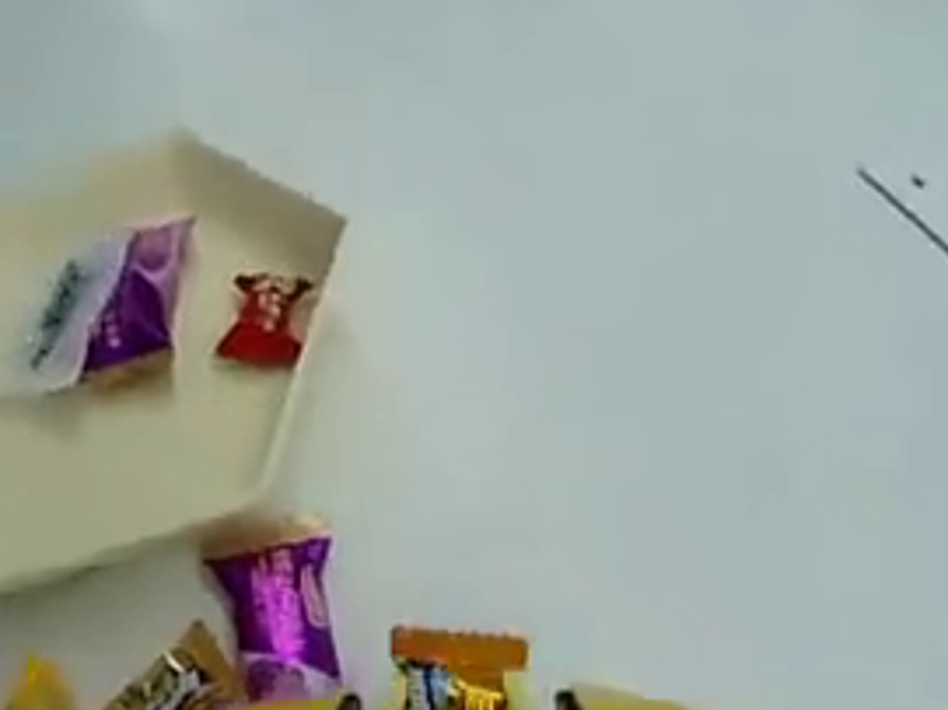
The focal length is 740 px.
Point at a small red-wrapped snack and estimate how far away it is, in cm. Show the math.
Position in the image: (260, 337)
Endpoints: (255, 366), (276, 278)
Apparent span = √((276 − 255)² + (366 − 278)²) = 90 px
Actual span ≈ 3.3 cm
Depth = focal length × actual span ÷ apparent span = 740 × 3.3 ÷ 90 = 27.1 cm
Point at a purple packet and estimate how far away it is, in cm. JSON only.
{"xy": [271, 564], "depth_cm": 20.5}
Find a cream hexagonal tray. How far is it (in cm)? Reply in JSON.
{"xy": [5, 494], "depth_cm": 22.9}
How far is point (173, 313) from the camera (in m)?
0.272
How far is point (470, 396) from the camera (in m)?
0.260
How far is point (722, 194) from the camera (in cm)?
32.9
